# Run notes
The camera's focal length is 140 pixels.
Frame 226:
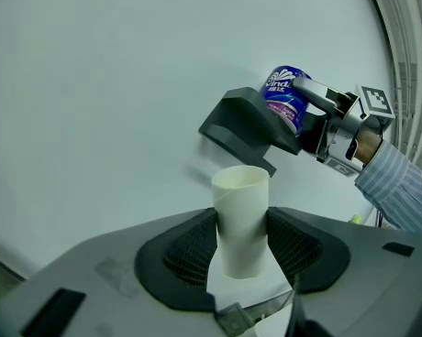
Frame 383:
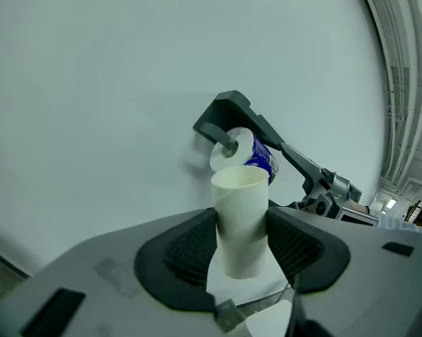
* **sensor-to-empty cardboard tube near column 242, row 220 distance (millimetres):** 105
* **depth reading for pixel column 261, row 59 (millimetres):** 259
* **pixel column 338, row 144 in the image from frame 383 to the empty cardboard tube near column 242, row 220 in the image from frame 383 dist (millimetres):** 742
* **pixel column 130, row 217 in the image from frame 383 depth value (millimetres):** 329
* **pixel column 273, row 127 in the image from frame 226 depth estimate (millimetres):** 197
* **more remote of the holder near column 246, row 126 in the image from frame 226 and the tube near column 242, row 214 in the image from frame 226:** holder
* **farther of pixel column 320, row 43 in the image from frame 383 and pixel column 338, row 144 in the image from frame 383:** pixel column 338, row 144 in the image from frame 383
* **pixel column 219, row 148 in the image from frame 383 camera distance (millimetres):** 252
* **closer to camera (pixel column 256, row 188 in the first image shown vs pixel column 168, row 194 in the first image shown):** pixel column 256, row 188 in the first image shown
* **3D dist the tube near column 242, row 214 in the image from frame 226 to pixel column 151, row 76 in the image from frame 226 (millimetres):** 239
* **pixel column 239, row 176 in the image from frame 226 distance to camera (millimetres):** 101
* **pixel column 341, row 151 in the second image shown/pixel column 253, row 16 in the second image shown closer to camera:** pixel column 253, row 16 in the second image shown
